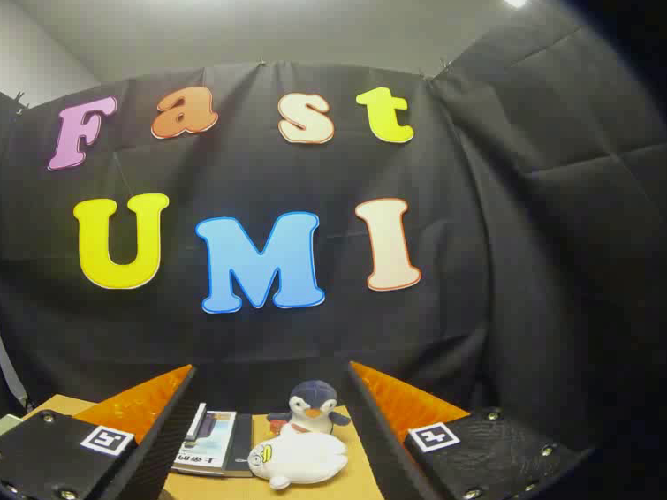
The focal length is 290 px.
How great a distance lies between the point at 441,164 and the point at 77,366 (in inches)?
57.85

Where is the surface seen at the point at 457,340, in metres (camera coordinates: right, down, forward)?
(0.419, 0.328, 0.851)

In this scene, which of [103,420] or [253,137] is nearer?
[103,420]

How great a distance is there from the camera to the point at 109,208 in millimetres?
698

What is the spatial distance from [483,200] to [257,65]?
1.006m

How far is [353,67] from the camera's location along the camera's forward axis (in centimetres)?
98.9

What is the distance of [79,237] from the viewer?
65.9 cm

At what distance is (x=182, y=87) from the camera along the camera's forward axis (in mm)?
823

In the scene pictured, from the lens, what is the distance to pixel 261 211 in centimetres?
80.8

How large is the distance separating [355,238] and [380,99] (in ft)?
2.078

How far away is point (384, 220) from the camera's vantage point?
2.863 feet

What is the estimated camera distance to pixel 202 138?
0.805 m

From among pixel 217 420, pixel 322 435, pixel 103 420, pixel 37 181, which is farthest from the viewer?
pixel 37 181

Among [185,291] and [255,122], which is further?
[255,122]

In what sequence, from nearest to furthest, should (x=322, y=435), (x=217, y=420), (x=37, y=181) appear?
1. (x=322, y=435)
2. (x=217, y=420)
3. (x=37, y=181)

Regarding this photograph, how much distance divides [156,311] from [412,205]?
86.0 centimetres

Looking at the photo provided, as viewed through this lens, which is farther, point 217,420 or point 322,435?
point 217,420

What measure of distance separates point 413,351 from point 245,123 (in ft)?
3.263

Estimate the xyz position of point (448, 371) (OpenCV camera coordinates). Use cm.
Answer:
(39.8, 44.2, 82.5)

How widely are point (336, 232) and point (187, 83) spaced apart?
86.2cm

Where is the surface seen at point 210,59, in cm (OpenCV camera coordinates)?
(-71.8, -147.7, 140.1)

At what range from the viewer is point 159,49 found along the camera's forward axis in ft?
4.394

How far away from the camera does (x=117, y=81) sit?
0.771 metres
